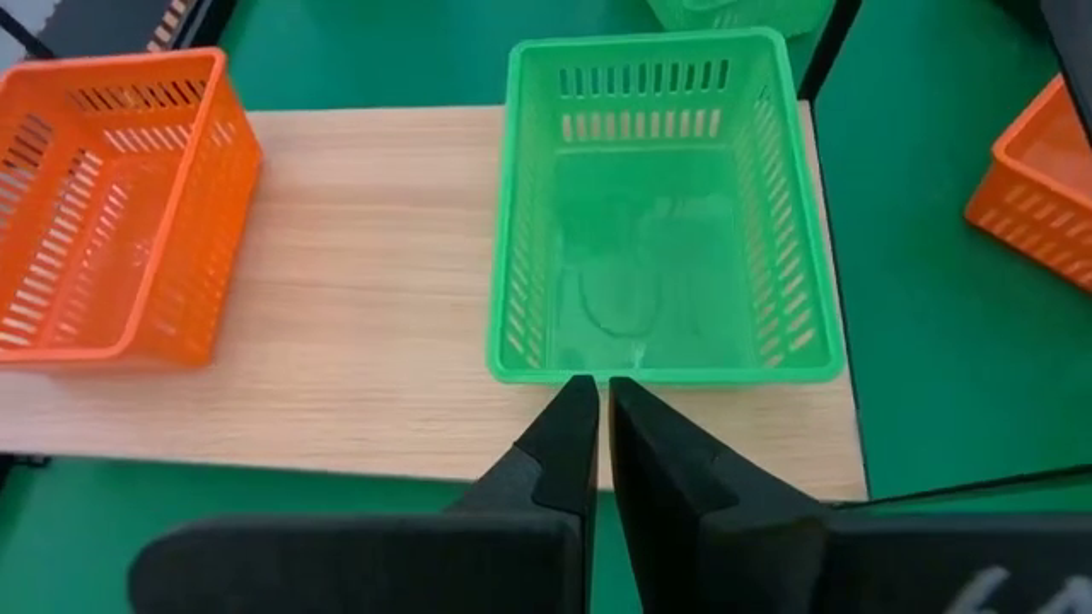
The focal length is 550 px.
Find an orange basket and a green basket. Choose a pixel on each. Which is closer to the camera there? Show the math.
Orange basket: pixel (130, 154), depth ≈ 30.1 cm
Green basket: pixel (661, 273), depth ≈ 25.1 cm
Comparison: 25.1 < 30.1
Answer: green basket
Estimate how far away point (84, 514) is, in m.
0.277
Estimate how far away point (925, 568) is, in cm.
3.5
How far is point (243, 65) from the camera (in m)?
0.395
